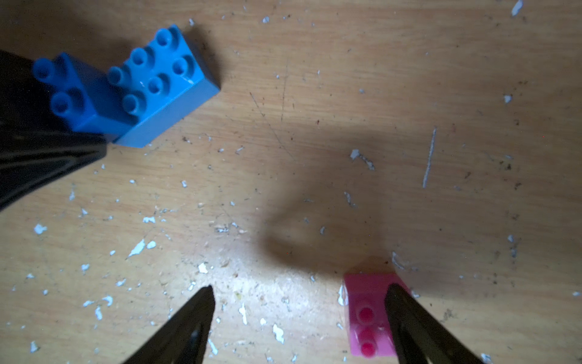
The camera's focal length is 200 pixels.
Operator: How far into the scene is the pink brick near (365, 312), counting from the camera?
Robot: About 10.1 centimeters.
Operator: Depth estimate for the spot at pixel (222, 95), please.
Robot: Depth: 12.6 centimeters.
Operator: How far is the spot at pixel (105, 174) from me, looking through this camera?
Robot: Depth: 13.4 centimeters.
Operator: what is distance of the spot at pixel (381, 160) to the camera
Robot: It's about 11.9 centimeters away.
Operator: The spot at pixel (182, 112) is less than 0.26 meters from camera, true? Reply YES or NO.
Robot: YES
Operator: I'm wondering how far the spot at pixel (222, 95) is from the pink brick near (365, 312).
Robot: It's about 13.8 centimeters.
